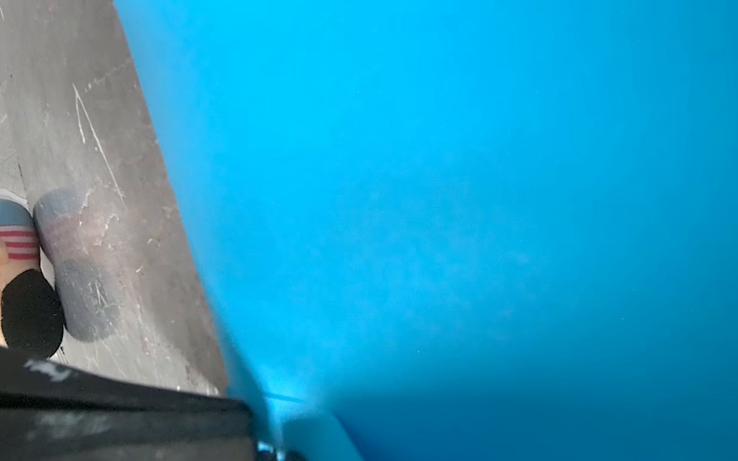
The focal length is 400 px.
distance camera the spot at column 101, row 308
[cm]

Its depth is about 22 centimeters.

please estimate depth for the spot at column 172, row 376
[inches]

About 6 inches from the camera.

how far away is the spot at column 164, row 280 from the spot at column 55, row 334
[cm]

It's about 36 centimeters.

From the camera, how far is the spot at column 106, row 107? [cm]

13 centimeters, roughly.

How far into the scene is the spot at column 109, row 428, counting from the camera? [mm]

The camera is 73 millimeters from the spot at column 109, row 428.

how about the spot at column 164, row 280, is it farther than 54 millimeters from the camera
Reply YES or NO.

YES.

